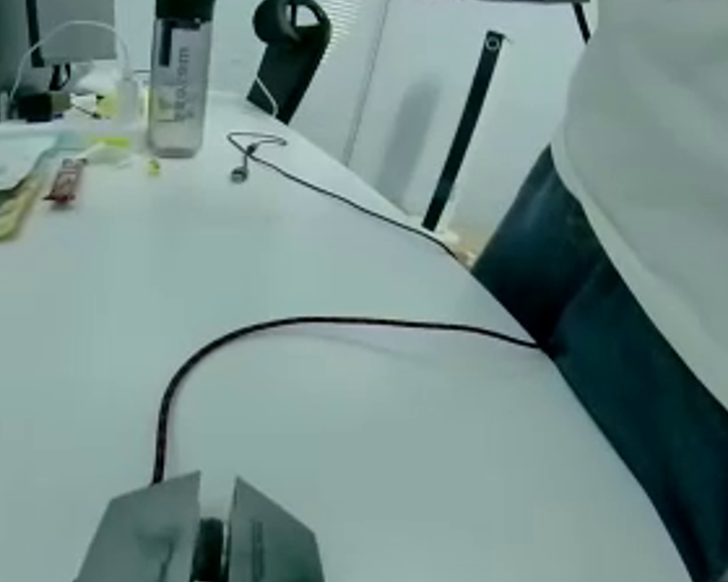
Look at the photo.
Comparing the point at 344,219 and the point at 53,554, the more distant object is the point at 344,219.
Comparing the point at 466,209 and the point at 393,253, the more distant object is the point at 466,209.
Comparing the point at 425,248 and the point at 513,526, the more distant object is the point at 425,248.
The point at 513,526 lies at a distance from the point at 178,216 of about 31 cm.
From the viewpoint of this photo, the point at 178,216 is 31 cm away.
The straight-line distance between the point at 344,219 and the point at 53,554 is 38 cm.
